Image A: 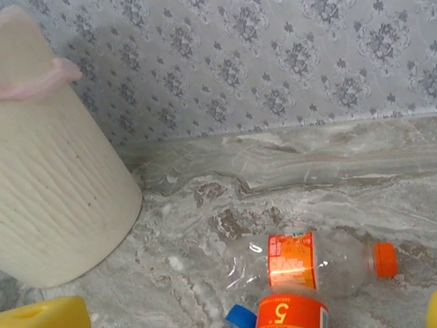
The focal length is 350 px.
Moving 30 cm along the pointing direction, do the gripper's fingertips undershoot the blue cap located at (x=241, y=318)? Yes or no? No
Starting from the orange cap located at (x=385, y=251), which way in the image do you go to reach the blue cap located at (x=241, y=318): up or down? Down
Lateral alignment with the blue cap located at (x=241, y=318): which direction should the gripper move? Left
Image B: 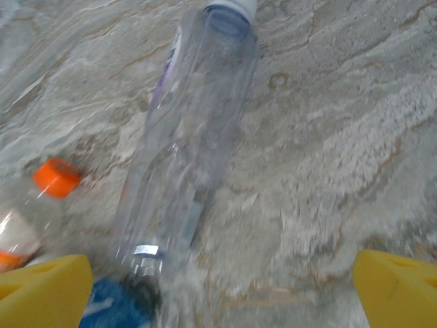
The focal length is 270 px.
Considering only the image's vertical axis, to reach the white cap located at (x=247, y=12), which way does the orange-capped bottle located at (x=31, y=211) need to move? Up
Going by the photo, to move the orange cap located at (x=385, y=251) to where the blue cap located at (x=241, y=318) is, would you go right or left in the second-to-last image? Left
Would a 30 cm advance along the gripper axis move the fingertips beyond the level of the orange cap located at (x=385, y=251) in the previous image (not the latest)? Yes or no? Yes
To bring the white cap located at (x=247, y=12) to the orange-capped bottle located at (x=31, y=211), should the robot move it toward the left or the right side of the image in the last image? Left
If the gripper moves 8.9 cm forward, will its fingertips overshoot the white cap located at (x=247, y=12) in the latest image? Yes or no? No
